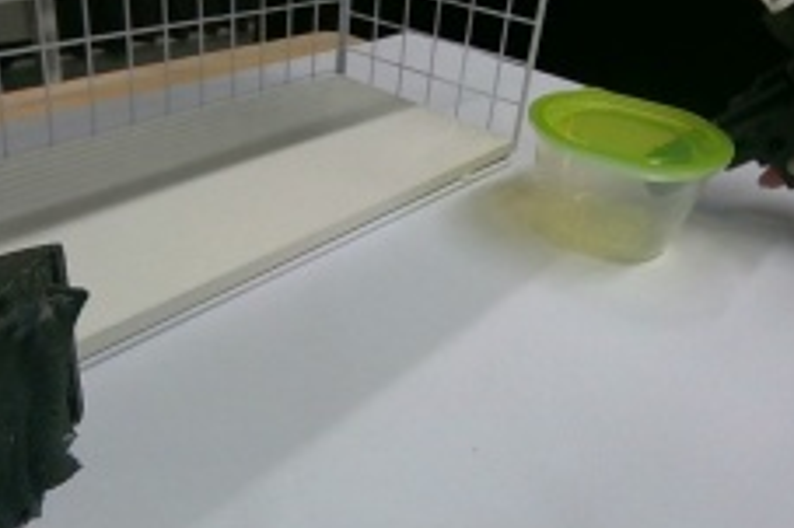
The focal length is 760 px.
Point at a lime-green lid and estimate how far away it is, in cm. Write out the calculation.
Location: (638, 134)
Edge pixels: (537, 102), (723, 164)
Size in the image = √((723 - 537)² + (164 - 102)²) = 196 px
True size ≈ 9.8 cm
Distance = focal length · true size / size in the image = 760 · 9.8 / 196 = 38.0 cm
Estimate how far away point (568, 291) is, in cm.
36.4
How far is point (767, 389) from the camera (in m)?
0.314
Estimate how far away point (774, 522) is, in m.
0.252
